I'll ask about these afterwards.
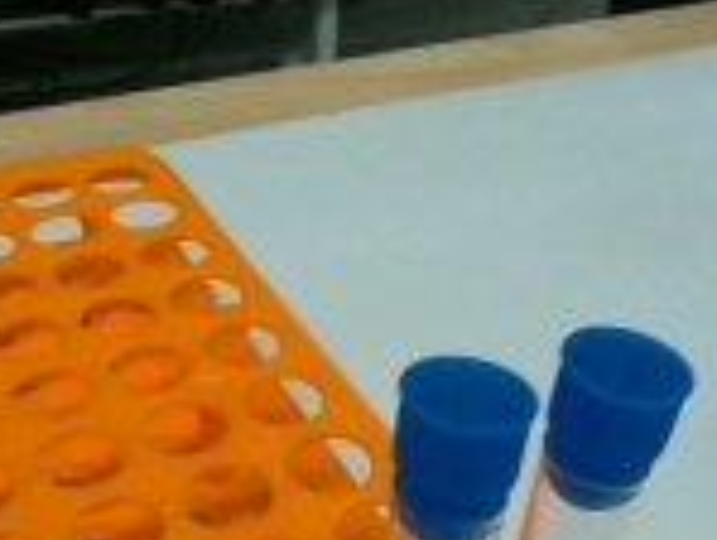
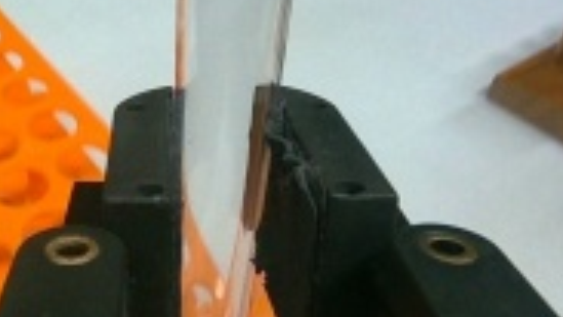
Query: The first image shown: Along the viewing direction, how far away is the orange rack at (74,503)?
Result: 20.0 cm from the camera.
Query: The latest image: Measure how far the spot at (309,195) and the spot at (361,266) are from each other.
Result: My estimate is 1.0 cm.
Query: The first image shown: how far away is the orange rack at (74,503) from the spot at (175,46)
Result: They're about 209.1 cm apart.
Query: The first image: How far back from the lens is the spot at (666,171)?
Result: Its depth is about 44.9 cm.
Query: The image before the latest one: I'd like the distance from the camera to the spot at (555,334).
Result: 34.3 cm or so.
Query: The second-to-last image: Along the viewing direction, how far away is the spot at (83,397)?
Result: Approximately 23.0 cm.
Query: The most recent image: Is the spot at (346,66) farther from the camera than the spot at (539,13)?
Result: no
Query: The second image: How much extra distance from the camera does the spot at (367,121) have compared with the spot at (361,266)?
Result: Close to 26.1 cm.
